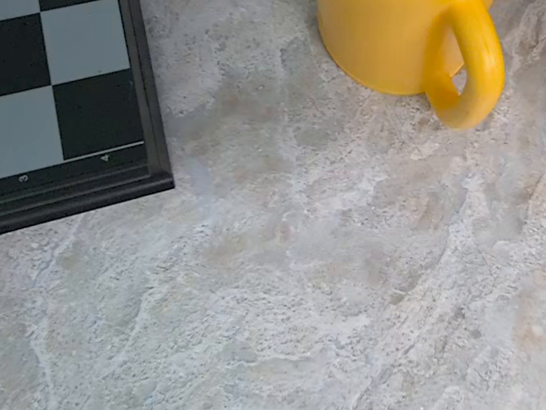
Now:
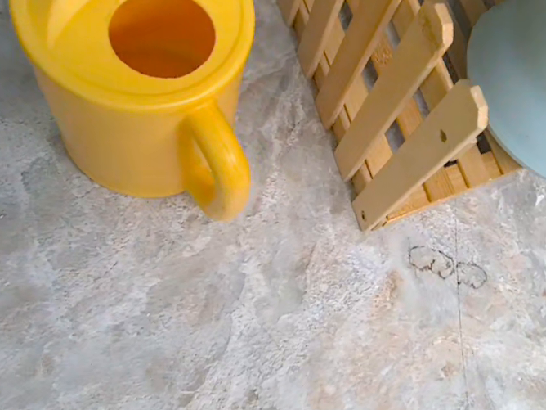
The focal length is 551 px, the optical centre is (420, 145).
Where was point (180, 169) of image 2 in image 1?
[422, 68]
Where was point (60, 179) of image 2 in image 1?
[311, 61]
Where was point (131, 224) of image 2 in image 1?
[367, 116]
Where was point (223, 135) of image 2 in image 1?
[485, 32]
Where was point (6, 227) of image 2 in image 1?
[263, 98]
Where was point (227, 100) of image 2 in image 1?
out of view
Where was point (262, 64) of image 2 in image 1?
out of view
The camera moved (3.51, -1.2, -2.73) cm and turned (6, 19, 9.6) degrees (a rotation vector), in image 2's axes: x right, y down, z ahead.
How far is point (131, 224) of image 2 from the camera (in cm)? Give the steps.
In image 1: (367, 116)
Lens distortion: small, but non-square pixels can throw off triangulation
Depth by eye: about 31.3 cm
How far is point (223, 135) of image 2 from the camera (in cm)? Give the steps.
In image 1: (485, 32)
Lens distortion: small, but non-square pixels can throw off triangulation
Depth by eye: about 24.4 cm
